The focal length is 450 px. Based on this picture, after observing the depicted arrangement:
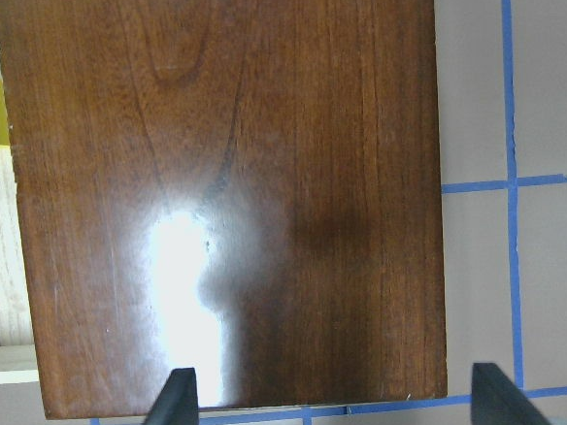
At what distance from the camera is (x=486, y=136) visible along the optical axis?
476 millimetres

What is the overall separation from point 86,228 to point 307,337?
0.15m

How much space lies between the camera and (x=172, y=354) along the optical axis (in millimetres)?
286

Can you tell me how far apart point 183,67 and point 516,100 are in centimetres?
36.9

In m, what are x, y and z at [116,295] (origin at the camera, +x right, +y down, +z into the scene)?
(-0.104, 0.052, 0.283)

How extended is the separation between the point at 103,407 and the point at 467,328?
381 millimetres

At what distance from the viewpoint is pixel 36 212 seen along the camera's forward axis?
27.9 cm

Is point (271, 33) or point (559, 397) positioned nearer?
point (271, 33)

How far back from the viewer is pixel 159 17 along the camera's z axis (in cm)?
26.7

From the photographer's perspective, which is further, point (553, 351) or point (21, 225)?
point (553, 351)

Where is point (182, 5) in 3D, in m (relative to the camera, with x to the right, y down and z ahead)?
(-0.059, -0.122, 0.266)

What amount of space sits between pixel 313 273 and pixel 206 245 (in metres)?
0.07

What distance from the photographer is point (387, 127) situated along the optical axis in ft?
0.88

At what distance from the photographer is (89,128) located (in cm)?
27.4

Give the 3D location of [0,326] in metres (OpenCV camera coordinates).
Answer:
(-0.237, 0.096, 0.382)

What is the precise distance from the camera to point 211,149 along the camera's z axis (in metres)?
0.27

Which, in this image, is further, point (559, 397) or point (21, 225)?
point (559, 397)

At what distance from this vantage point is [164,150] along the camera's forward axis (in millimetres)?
274

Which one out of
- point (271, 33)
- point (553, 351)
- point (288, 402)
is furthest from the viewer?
point (553, 351)

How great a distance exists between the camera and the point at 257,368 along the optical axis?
0.28m

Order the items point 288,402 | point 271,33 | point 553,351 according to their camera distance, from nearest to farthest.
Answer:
point 271,33 → point 288,402 → point 553,351

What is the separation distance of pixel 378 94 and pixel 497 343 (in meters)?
0.37

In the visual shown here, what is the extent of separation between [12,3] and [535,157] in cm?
48.3
